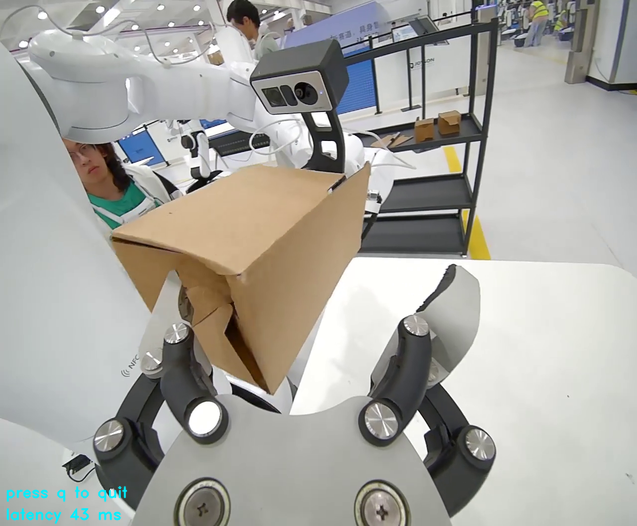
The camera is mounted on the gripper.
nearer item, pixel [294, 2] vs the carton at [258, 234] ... The carton at [258, 234].
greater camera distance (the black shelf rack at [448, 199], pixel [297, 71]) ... The black shelf rack at [448, 199].
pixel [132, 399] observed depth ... 8cm.
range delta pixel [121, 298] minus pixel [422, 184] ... -92cm.
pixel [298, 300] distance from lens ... 13cm.
